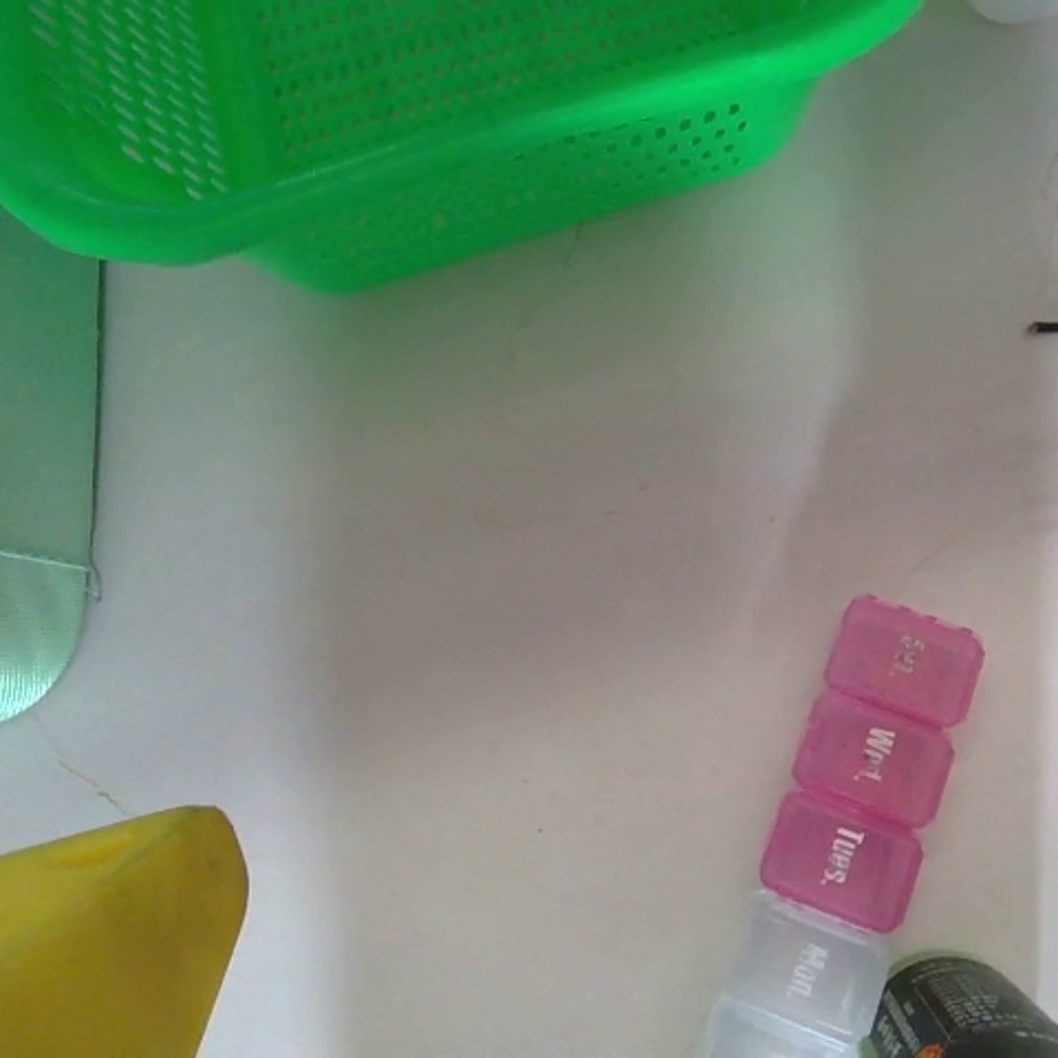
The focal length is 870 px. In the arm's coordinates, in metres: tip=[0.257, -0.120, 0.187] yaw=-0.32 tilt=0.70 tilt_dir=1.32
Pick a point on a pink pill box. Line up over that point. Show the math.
Pink pill box: pixel (909, 662)
Where the gripper would land: (705, 783)
Offset right in the picture ≈ 0.058 m
Offset up in the picture ≈ 0.033 m
Picture right, in the arm's axes = (cos(yaw), sin(yaw)) = (cos(-0.32), sin(-0.32)) = (0.949, -0.315)
Picture up, in the arm's axes = (-sin(yaw), cos(yaw)) = (0.315, 0.949)
Move = offset right × picture right + offset up × picture up = 0.058 × (0.949, -0.315) + 0.033 × (0.315, 0.949) = (0.065, 0.013) m
Goal = tip + move = (0.257, -0.120) + (0.065, 0.013) = (0.322, -0.107) m
Distance to move = √(0.065² + 0.013²) = 0.066 m
Lined up before the move (within 0.02 m)? 0.066 ≥ 0.02, so no
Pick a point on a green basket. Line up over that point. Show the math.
Green basket: pixel (364, 159)
Where the gripper would land: (705, 783)
Offset right in the picture ≈ -0.075 m
Offset up in the picture ≈ 0.146 m
Picture right, in the arm's axes = (cos(yaw), sin(yaw)) = (cos(-0.32), sin(-0.32)) = (0.949, -0.315)
Picture up, in the arm's axes = (-sin(yaw), cos(yaw)) = (0.315, 0.949)
Move = offset right × picture right + offset up × picture up = -0.075 × (0.949, -0.315) + 0.146 × (0.315, 0.949) = (-0.025, 0.162) m
Goal = tip + move = (0.257, -0.120) + (-0.025, 0.162) = (0.232, 0.042) m
Distance to move = √((-0.025)² + 0.162²) = 0.164 m
Lined up before the move (within 0.02 m)? 0.164 ≥ 0.02, so no
